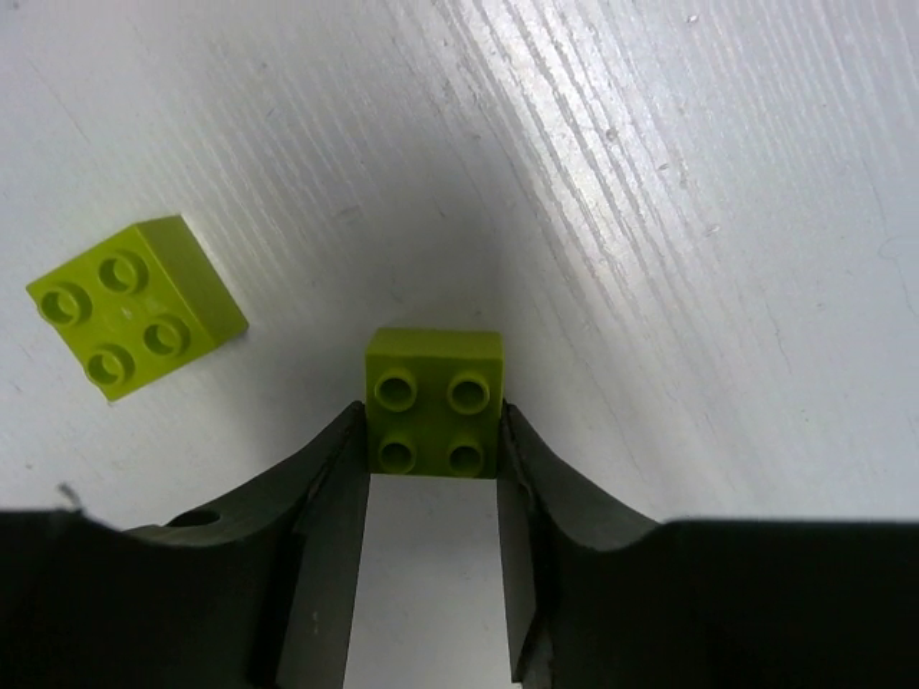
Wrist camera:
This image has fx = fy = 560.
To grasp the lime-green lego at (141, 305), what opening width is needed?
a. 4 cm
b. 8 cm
a
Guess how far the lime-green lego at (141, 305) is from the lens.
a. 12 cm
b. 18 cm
a
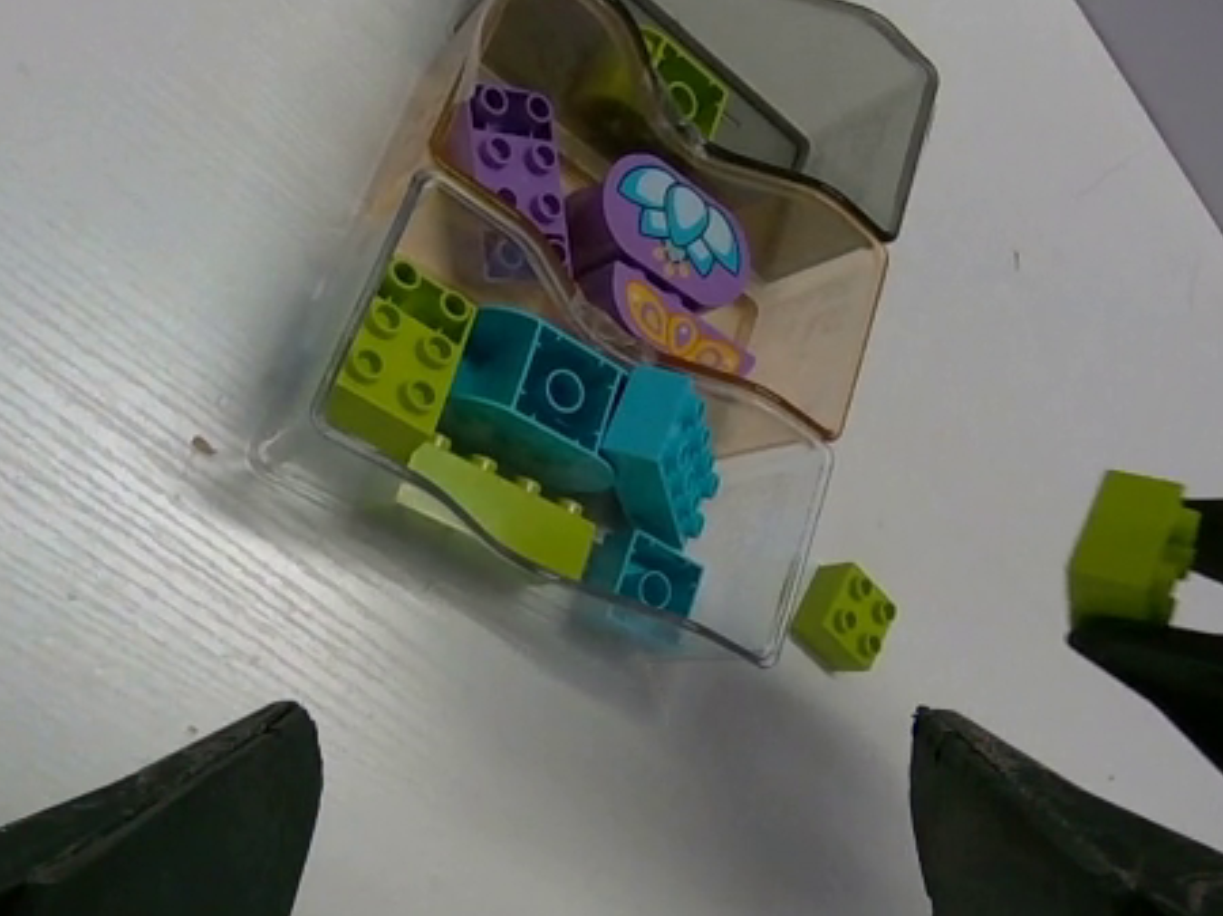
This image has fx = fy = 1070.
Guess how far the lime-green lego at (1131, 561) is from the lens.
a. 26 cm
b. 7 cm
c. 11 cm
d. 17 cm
a
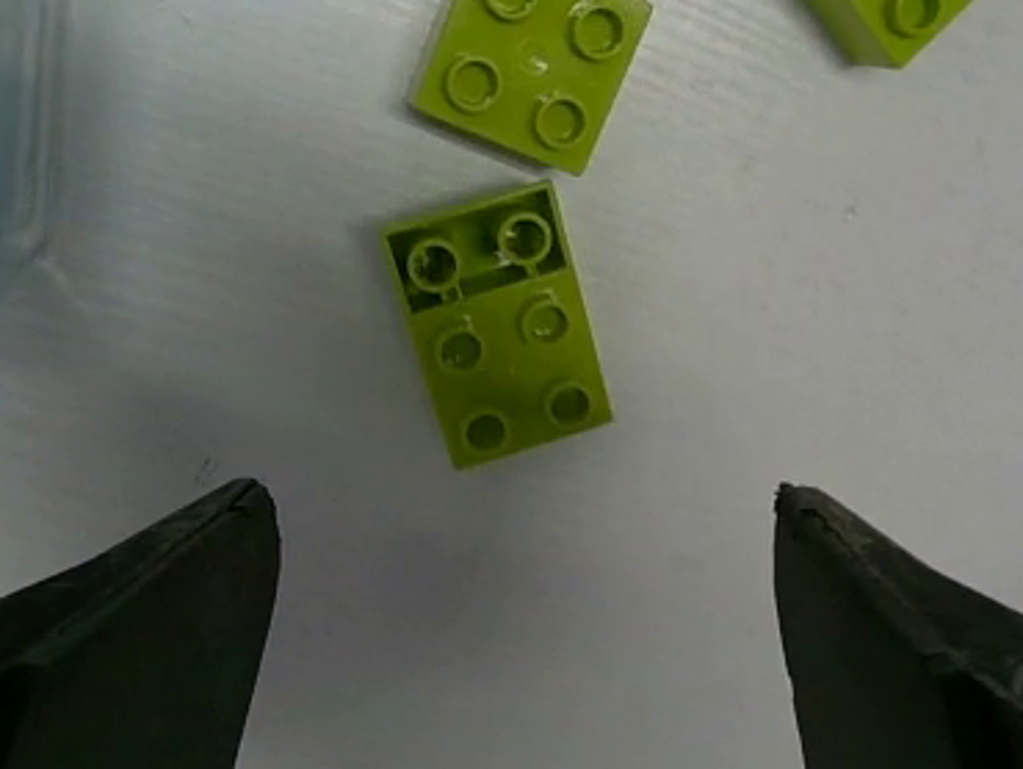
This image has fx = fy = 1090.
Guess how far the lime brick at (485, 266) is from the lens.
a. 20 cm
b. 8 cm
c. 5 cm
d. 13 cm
a
